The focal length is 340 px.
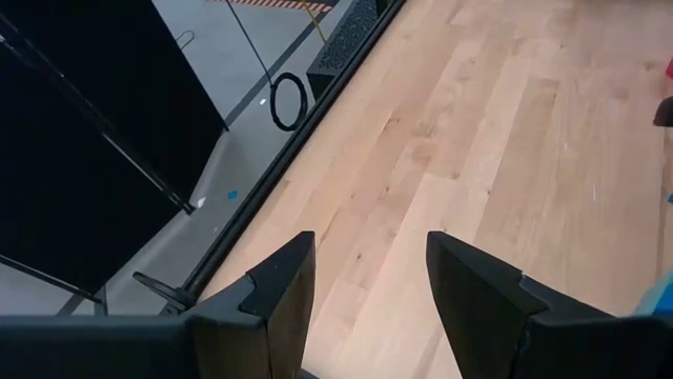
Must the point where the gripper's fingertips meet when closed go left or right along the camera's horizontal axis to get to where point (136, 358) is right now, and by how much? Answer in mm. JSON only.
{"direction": "left", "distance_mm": 32}

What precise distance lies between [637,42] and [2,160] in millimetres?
1607

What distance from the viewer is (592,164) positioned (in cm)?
46.3

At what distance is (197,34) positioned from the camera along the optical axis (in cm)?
269.1

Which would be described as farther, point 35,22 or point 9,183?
point 9,183

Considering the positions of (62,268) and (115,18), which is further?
(62,268)

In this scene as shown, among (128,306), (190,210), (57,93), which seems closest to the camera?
(57,93)

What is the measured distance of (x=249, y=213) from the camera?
1.686 ft

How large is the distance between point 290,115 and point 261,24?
3.946ft

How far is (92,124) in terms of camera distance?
46.22 inches

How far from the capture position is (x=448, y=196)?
1.569 feet

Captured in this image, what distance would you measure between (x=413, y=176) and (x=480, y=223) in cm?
11.6

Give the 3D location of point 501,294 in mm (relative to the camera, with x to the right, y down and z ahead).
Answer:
(31, 19, 65)

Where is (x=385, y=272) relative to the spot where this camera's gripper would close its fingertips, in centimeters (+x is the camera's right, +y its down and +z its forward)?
(4.9, 8.2, 32.5)

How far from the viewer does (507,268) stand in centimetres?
7.7

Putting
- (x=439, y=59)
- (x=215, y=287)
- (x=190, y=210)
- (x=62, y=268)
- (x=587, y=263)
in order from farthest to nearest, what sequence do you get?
(x=190, y=210) → (x=62, y=268) → (x=439, y=59) → (x=215, y=287) → (x=587, y=263)

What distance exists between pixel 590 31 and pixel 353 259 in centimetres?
60.0

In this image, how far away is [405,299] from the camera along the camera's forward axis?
411 mm

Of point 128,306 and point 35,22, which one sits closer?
point 35,22

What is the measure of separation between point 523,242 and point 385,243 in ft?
0.561

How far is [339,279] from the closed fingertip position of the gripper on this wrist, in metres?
0.345

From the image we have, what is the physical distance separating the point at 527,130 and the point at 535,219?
15.6 cm

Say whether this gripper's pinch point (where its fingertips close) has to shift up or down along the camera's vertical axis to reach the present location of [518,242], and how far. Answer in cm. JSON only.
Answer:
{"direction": "down", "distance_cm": 4.3}

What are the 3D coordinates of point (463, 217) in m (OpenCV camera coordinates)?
(0.166, 0.033, 0.457)

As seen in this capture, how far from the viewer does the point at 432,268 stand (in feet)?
0.325

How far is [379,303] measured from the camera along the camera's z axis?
0.415 meters

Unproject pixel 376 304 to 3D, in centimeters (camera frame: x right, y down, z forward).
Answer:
(4.6, 13.6, 41.5)
